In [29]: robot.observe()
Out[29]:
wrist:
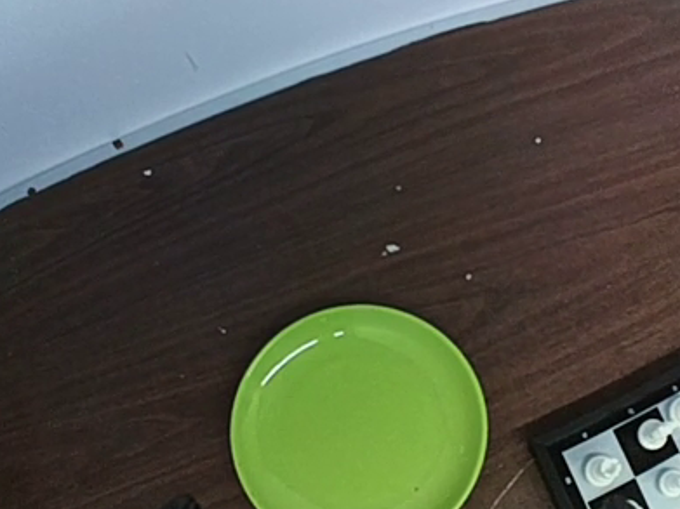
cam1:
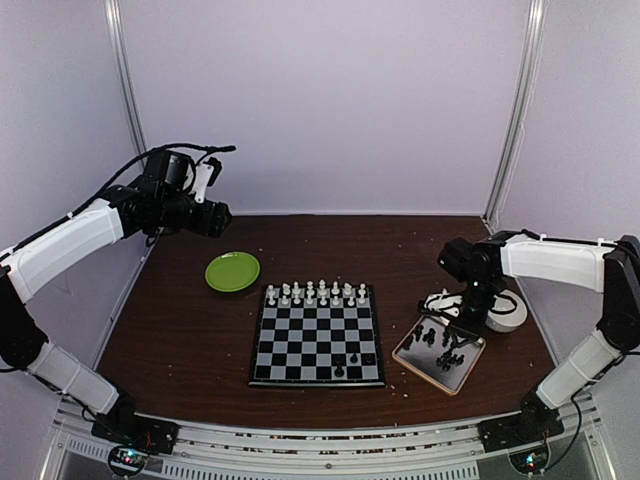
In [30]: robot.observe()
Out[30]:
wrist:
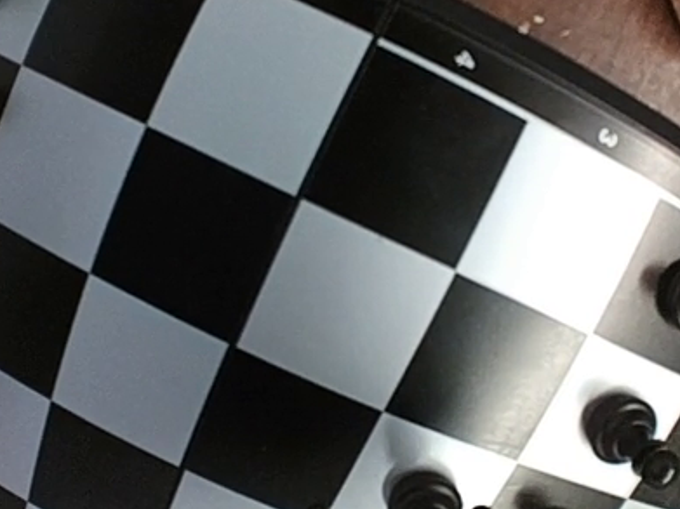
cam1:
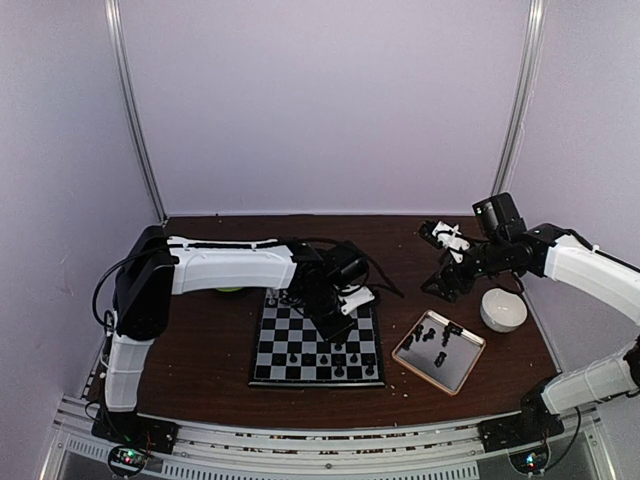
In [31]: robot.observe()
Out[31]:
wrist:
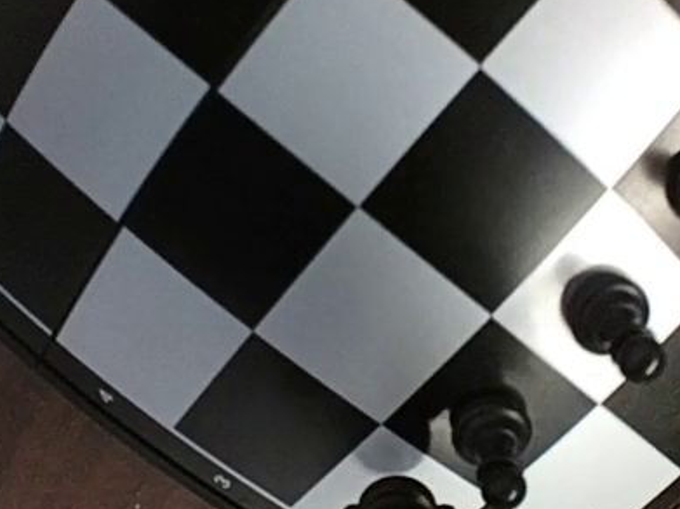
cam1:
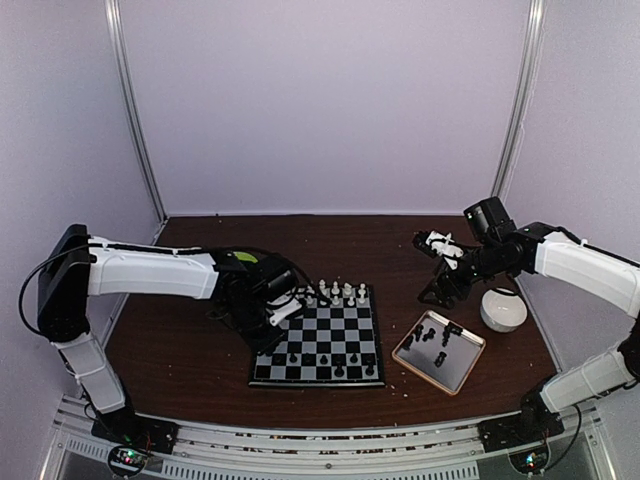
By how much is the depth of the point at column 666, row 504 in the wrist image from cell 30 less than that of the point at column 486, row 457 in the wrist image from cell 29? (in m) 0.208 meters.
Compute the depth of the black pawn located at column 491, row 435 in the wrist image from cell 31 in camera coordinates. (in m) 0.105 meters.
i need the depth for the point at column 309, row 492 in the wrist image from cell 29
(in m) 0.327 meters.
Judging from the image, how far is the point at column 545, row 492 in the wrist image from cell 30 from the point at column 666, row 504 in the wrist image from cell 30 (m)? 0.034 meters.
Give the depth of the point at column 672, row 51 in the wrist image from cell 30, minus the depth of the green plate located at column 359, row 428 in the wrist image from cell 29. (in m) -0.225 meters.
